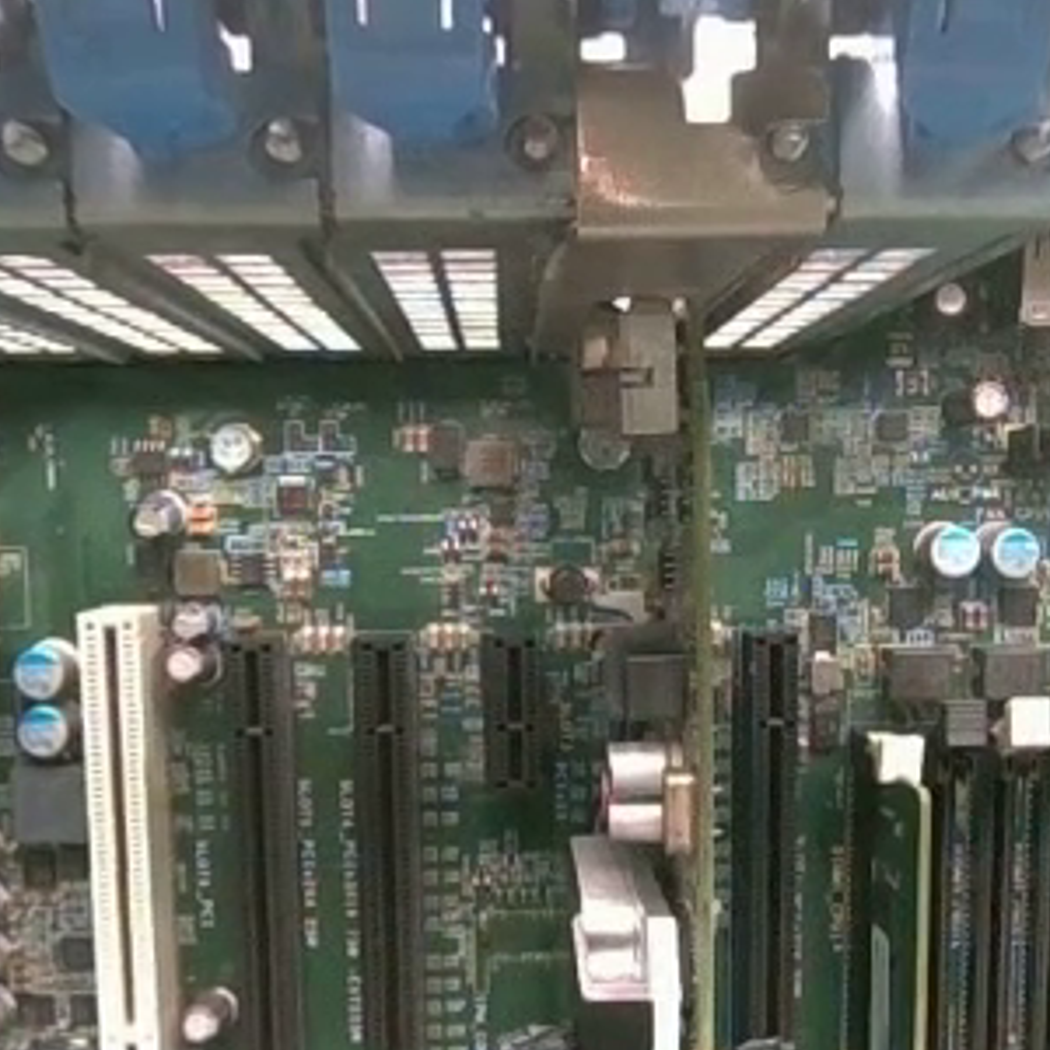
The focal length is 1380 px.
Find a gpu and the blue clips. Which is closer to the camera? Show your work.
Gpu: pixel (631, 1002), depth ≈ 14.3 cm
Blue clips: pixel (127, 71), depth ≈ 9.8 cm
Comparison: 9.8 < 14.3
Closer: blue clips
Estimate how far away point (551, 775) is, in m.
0.23
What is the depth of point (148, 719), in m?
0.21
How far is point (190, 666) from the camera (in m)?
0.21
